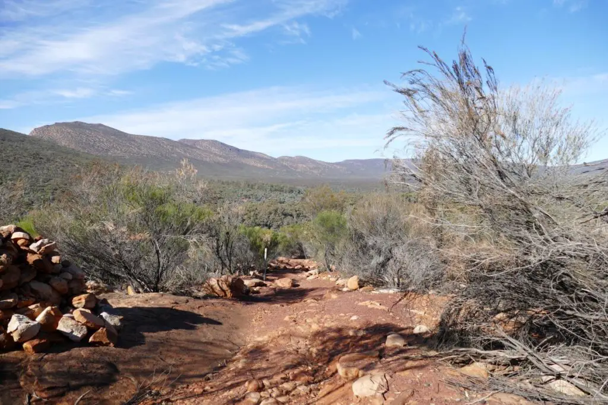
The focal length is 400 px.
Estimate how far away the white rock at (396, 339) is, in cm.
591.0
